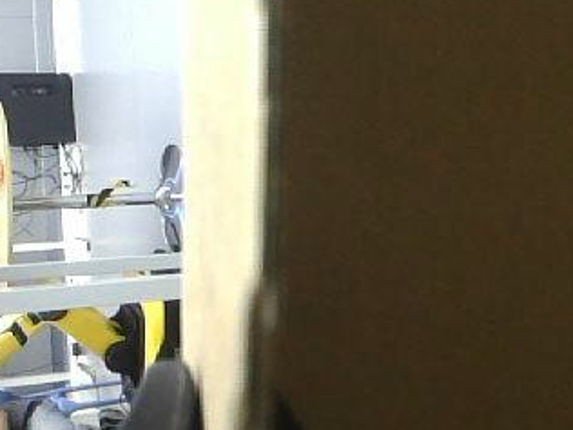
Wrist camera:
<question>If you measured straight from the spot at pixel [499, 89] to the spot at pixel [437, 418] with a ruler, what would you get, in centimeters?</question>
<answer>3.1 cm</answer>
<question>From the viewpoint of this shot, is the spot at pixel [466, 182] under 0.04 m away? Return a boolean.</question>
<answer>false</answer>
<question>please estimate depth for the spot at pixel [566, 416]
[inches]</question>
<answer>3.5 in</answer>
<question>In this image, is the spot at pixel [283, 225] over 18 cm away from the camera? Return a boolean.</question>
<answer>false</answer>
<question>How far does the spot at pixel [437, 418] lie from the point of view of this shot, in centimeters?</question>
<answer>8.8 cm</answer>
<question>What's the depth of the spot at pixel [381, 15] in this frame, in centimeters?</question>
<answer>7.9 cm</answer>
